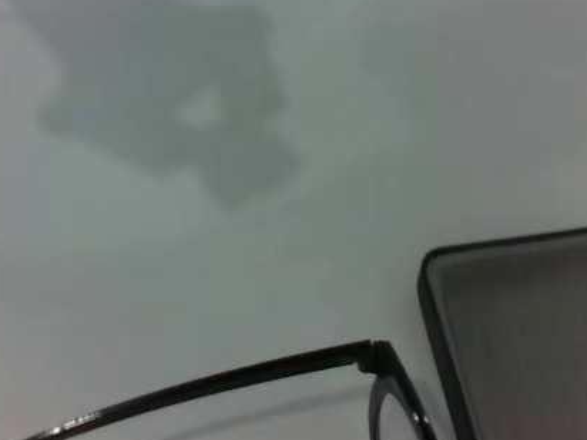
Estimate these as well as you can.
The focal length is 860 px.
From the camera's point of view, is the spot at [315, 104] or the spot at [446, 343] farther away?
spot at [315, 104]
From the camera's point of view, is the spot at [187, 108] or the spot at [193, 436] farther away?
spot at [187, 108]
Not the pixel distance, the real one: how far is the spot at [446, 343] from the spot at [315, 104] (inches)?
4.1
